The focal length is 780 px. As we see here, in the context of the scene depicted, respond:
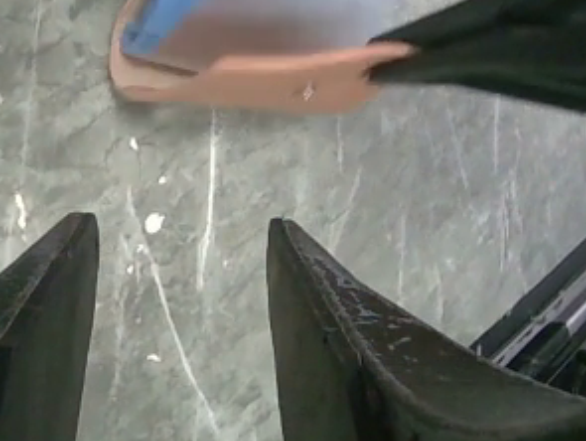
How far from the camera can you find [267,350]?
1.041ft

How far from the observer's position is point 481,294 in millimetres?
443

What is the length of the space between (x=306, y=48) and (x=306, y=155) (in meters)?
0.064

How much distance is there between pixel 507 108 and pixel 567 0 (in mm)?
246

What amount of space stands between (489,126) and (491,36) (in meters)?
0.215

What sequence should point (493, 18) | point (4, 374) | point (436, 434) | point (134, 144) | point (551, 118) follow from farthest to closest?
point (551, 118) → point (134, 144) → point (493, 18) → point (4, 374) → point (436, 434)

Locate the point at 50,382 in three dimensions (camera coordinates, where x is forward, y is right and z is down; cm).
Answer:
(10.3, -3.2, 2.1)

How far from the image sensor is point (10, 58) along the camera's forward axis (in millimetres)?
225

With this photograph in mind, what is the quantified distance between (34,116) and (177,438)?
0.126 m

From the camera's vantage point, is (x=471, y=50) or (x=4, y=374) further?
(x=471, y=50)

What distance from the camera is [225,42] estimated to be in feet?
0.849

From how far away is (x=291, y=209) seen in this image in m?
0.325

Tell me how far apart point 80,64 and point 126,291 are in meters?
0.078

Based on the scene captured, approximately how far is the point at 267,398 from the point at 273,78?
0.438 feet

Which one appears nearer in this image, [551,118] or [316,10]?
[316,10]

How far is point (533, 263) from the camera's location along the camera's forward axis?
1.607 feet

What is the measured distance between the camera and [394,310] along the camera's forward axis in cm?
10.5

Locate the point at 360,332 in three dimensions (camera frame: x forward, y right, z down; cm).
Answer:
(9.6, 0.8, 1.3)

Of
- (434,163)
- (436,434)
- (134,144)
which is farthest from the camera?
(434,163)

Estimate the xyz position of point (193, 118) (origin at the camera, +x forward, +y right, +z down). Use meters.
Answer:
(0.283, -0.037, -0.038)

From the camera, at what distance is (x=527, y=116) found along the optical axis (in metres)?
0.482

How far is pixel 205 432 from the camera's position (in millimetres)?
293

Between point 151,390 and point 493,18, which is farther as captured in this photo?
point 151,390
